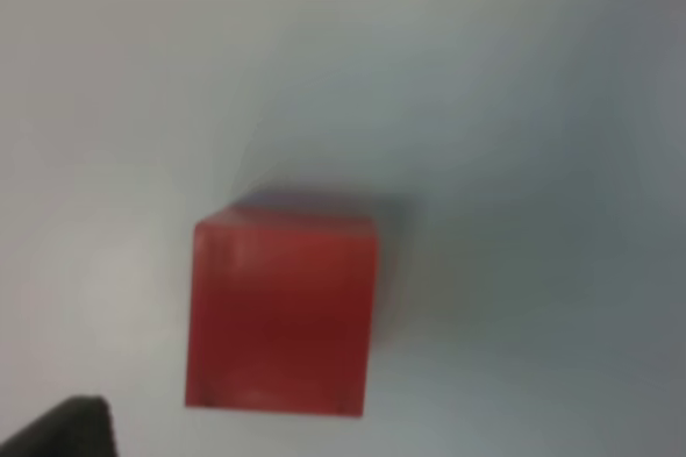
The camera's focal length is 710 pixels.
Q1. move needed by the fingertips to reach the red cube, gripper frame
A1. 0.021 m left; 0.008 m up; 0.041 m forward

